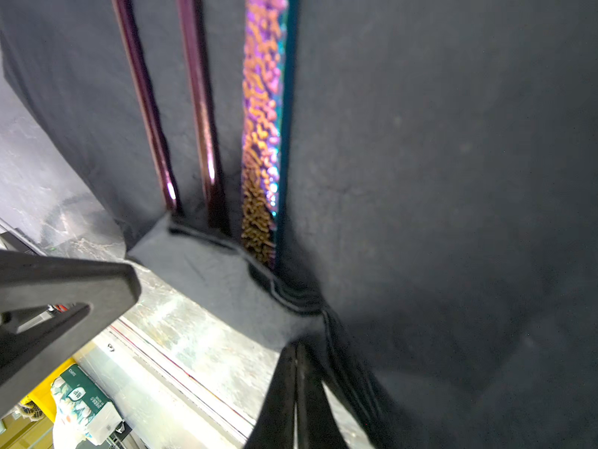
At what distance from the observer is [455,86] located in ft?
0.134

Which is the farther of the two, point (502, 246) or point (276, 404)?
point (276, 404)

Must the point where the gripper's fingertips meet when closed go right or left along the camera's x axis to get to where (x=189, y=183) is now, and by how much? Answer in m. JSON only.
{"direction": "left", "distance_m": 0.035}

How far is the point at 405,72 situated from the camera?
43 mm

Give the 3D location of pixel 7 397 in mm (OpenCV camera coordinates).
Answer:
(-106, 59, 92)

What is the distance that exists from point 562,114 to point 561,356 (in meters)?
0.045

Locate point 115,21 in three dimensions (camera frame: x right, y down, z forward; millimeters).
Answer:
(-50, -51, 66)

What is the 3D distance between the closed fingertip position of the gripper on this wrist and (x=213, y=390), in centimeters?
11.7

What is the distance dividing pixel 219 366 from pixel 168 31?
0.155 metres

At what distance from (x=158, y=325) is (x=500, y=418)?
18.8 centimetres

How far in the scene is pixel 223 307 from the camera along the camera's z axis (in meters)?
0.103

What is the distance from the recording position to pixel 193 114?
6.8 cm

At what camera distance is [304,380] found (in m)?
0.074

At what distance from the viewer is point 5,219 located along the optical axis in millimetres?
303

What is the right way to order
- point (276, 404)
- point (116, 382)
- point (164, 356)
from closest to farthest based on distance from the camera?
point (276, 404)
point (164, 356)
point (116, 382)

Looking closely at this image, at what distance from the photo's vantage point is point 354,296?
0.070 metres

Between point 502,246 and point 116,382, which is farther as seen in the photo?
point 116,382

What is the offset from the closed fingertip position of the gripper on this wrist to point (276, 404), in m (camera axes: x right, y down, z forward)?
(-0.004, -0.003, -0.027)

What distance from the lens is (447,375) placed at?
0.066m

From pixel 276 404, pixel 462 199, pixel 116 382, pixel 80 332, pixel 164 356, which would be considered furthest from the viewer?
pixel 116 382

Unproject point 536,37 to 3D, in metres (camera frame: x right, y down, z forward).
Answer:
(0.033, -0.024, 0.034)

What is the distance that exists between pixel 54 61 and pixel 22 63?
0.023m

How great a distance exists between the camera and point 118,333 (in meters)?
0.251

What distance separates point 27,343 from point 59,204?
0.344ft

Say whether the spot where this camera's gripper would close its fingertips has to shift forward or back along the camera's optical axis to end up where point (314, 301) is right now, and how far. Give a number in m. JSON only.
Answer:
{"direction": "back", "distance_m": 0.018}

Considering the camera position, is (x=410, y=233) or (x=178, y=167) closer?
(x=410, y=233)
